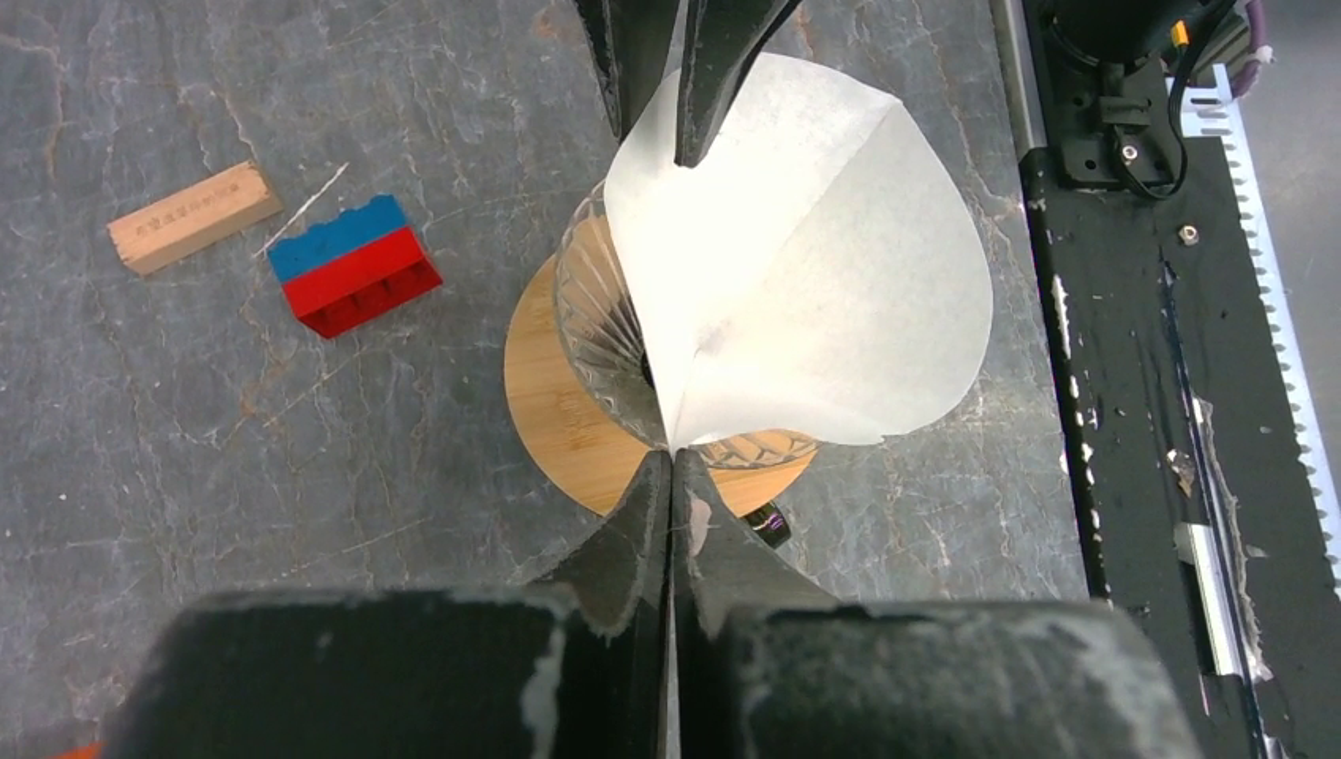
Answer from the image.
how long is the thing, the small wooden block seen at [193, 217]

7.7cm

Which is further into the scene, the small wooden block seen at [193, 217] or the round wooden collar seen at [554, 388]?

The small wooden block

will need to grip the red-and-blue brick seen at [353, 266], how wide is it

6.5cm

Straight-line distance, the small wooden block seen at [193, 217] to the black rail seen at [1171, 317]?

50.5cm

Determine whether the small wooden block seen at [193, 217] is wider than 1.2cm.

Yes

